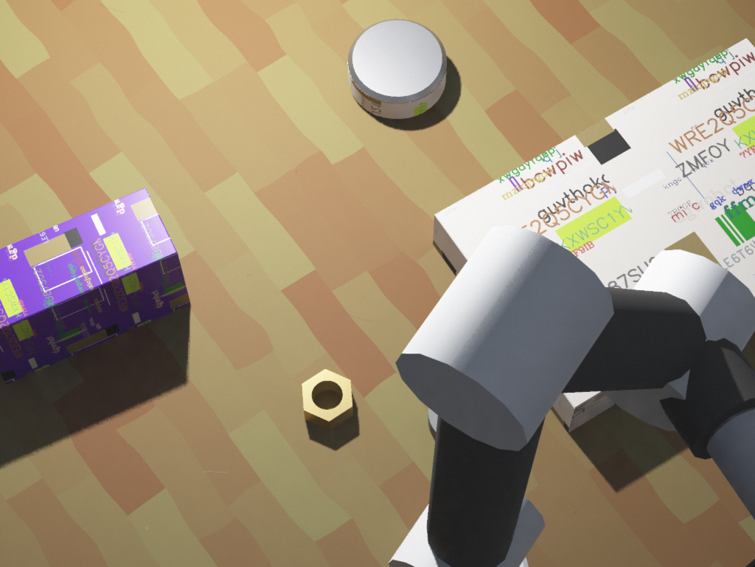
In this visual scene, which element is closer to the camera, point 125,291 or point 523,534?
point 523,534

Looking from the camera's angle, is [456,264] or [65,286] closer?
[65,286]

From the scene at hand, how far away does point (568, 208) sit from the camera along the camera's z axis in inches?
54.20

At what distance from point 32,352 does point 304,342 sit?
21.7 centimetres

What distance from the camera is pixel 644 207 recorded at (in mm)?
1377

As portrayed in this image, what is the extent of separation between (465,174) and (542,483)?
280 millimetres

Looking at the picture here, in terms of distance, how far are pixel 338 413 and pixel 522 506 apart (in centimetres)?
21.9

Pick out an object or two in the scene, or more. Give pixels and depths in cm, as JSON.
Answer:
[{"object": "can", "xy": [397, 69], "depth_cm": 145.7}]

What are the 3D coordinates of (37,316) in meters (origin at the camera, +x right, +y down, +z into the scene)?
(-0.258, 0.025, 1.300)

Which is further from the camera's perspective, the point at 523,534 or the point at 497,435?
the point at 523,534

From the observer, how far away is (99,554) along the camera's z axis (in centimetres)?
131.5

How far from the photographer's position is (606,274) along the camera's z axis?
135.2cm

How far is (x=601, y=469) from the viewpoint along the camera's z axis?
1341mm

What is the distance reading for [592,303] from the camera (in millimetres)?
838

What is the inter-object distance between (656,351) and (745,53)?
556mm

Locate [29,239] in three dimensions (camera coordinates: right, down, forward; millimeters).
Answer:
(-269, -34, 1322)

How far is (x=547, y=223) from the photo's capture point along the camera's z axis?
137.1 centimetres

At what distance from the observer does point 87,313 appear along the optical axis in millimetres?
1333
